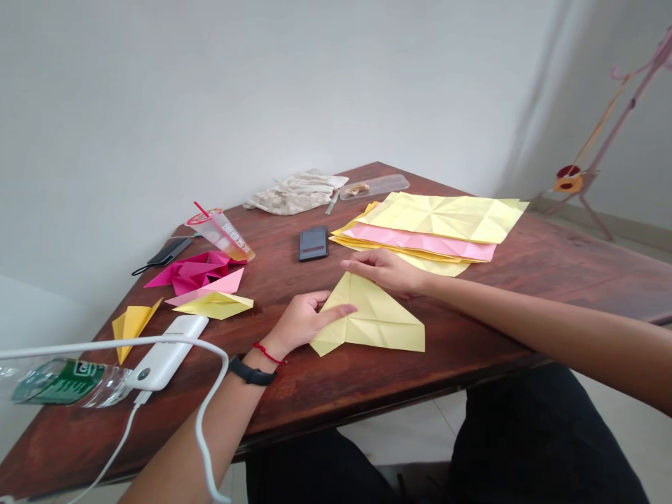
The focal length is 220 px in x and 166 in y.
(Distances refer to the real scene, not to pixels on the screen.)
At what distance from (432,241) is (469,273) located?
0.341 feet

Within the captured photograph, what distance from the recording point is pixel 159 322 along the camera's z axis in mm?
458

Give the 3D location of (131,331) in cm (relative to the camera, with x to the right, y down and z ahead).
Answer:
(-42.0, 21.7, 42.2)

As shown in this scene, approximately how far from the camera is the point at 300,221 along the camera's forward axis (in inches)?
26.29

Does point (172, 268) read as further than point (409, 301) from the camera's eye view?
Yes

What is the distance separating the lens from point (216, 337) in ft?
1.25

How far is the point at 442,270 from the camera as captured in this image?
0.39 metres

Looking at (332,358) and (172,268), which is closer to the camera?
(332,358)

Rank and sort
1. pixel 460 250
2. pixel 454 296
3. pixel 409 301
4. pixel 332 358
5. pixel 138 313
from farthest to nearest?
pixel 138 313, pixel 460 250, pixel 409 301, pixel 332 358, pixel 454 296

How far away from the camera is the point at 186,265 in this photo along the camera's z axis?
52.1 centimetres

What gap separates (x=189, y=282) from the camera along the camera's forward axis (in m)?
0.49

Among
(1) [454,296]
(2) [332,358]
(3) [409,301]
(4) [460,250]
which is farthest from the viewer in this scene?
(4) [460,250]

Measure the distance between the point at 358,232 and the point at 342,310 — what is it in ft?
0.88

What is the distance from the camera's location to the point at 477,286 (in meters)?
0.28

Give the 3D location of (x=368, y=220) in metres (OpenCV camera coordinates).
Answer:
(0.079, -0.104, 0.539)

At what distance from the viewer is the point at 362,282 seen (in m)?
0.32

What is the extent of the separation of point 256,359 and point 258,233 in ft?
1.65

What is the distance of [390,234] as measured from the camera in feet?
1.57

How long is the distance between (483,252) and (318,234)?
33.7 centimetres

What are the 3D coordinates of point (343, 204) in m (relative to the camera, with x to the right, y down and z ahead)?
(0.022, -0.207, 0.710)

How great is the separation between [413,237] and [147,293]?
675 millimetres

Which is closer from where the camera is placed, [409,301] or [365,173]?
[409,301]

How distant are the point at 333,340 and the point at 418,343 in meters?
0.11
